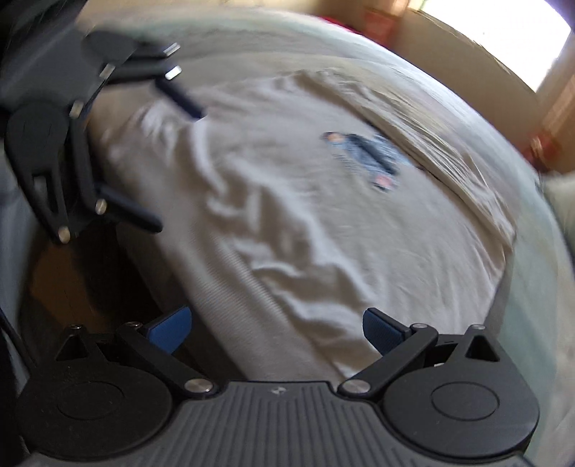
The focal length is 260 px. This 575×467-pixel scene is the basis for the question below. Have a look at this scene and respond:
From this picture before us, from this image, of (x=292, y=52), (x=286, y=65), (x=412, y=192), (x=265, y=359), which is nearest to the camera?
(x=265, y=359)

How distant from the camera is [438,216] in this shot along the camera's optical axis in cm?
26.9

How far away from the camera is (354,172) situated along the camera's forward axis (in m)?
0.27

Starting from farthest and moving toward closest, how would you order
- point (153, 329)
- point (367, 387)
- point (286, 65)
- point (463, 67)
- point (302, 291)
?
point (463, 67)
point (286, 65)
point (302, 291)
point (153, 329)
point (367, 387)

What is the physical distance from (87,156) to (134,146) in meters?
0.11

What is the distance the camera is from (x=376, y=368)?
2.56 inches

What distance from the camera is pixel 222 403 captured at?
4.9 centimetres

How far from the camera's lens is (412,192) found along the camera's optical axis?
28.0cm

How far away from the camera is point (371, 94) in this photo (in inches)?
17.40

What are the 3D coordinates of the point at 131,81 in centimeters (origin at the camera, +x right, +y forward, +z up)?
(-10.5, 14.2, 11.8)

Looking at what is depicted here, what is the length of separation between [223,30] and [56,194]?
0.69m

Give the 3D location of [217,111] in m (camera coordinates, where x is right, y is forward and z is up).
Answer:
(-0.070, 0.274, 0.154)

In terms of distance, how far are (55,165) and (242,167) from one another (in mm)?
154

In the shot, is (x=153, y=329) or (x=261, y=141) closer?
(x=153, y=329)

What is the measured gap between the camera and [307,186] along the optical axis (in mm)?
235

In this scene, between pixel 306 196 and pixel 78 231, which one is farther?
pixel 306 196

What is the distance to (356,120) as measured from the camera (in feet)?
1.14

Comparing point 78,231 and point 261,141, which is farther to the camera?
point 261,141

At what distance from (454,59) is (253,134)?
2.58m

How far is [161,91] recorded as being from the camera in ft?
0.58

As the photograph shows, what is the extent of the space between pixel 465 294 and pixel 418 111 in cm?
46.7

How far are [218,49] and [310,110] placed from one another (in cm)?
28.1

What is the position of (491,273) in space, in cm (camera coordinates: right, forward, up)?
(24.9, 23.8, -3.2)
